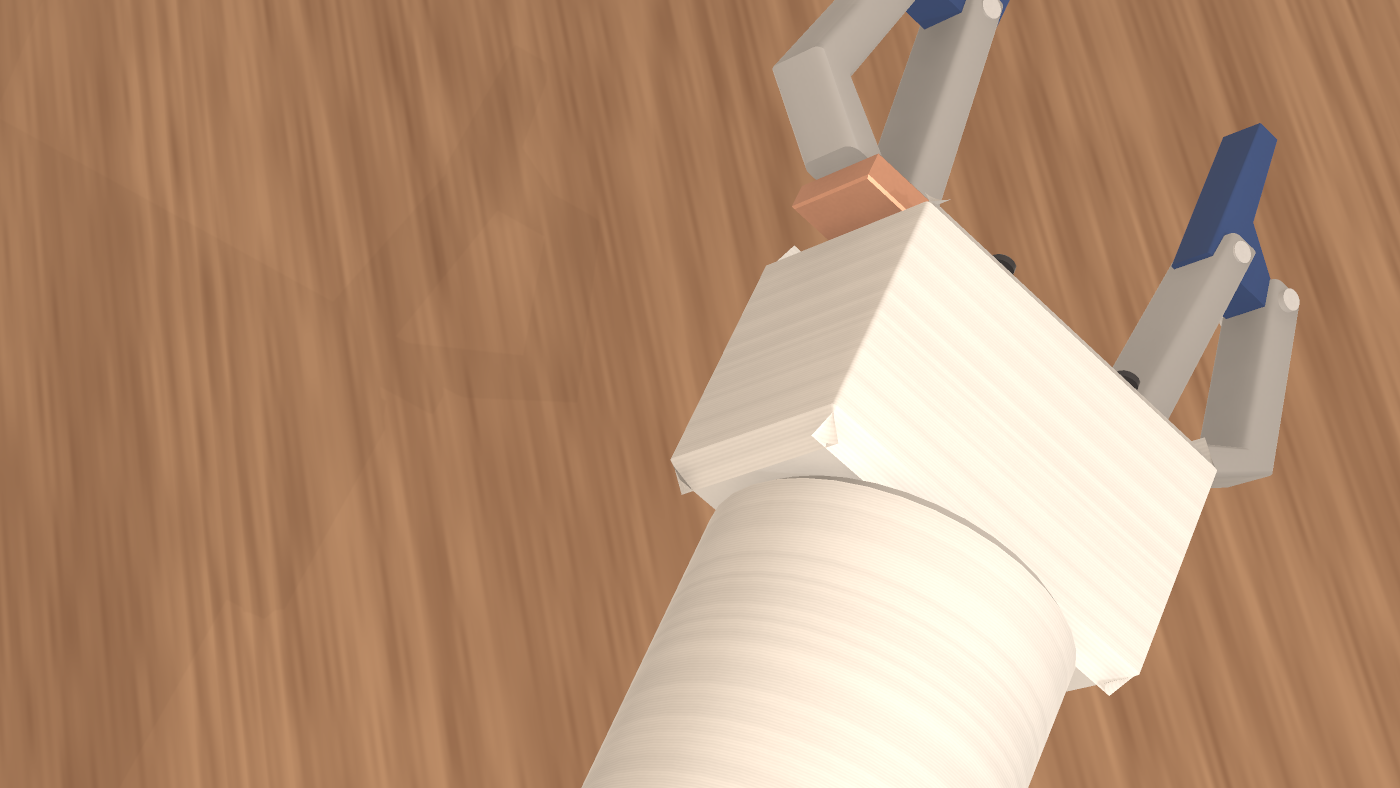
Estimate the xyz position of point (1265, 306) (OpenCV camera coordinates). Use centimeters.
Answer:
(11.1, -1.7, 64.9)

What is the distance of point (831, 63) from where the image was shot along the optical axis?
58.9cm

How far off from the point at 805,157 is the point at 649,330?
0.905 ft

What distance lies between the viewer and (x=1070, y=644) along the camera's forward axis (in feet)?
1.85

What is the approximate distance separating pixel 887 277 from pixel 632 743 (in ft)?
0.30

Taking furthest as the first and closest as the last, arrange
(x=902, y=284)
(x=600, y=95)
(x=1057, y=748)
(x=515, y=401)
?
1. (x=600, y=95)
2. (x=515, y=401)
3. (x=1057, y=748)
4. (x=902, y=284)

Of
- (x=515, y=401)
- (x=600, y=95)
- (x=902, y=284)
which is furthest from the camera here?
(x=600, y=95)

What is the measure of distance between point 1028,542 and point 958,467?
0.063 feet

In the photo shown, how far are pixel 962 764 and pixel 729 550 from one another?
55mm

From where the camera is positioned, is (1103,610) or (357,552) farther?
(357,552)

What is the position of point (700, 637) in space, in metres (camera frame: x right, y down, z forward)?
(0.000, 0.040, 0.545)

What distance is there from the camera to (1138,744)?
2.632ft

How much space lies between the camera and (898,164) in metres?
0.60

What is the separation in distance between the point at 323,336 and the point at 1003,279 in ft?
1.07

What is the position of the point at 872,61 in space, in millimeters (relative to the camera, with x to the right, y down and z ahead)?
(48, -93, 922)

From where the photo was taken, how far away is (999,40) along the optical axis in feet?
3.04

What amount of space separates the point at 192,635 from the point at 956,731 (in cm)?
32.9

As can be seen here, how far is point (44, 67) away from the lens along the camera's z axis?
0.92 meters

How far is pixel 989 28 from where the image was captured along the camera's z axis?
615 millimetres

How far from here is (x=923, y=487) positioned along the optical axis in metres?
0.56

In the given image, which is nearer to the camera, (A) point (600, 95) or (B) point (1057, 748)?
(B) point (1057, 748)

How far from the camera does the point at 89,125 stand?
0.91 m
